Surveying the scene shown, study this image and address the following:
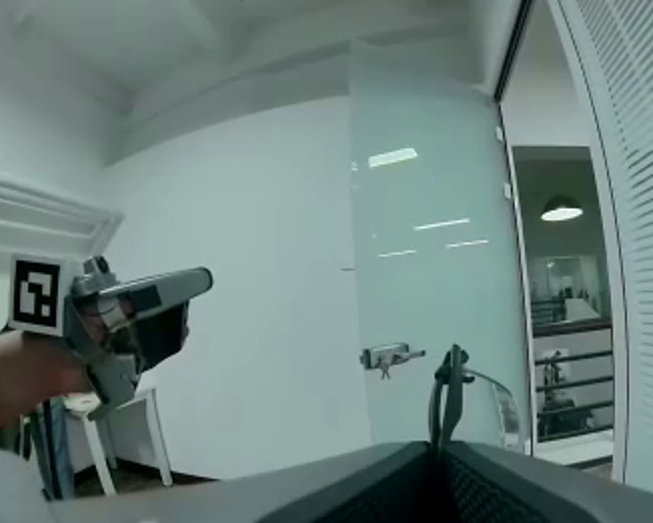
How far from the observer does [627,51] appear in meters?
0.373

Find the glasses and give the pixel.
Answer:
(449,379)

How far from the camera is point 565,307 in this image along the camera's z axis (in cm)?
172.6

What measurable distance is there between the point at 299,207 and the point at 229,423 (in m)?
1.428

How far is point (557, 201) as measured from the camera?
6.231 feet

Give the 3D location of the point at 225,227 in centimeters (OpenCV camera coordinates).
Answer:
(-65.5, -22.0, 205.3)

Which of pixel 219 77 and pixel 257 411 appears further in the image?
pixel 219 77

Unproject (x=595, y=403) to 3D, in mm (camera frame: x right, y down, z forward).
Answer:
(1719, 951, 1323)

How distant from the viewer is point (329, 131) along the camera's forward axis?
1911mm

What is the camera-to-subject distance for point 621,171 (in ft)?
1.487

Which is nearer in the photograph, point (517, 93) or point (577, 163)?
point (517, 93)

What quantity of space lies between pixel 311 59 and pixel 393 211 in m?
1.678

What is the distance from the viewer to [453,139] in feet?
4.435

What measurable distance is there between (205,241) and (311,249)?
2.513 feet

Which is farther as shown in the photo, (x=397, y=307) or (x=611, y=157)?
(x=397, y=307)

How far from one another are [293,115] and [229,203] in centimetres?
70.3

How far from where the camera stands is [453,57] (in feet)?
5.919

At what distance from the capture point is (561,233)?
6.118 feet
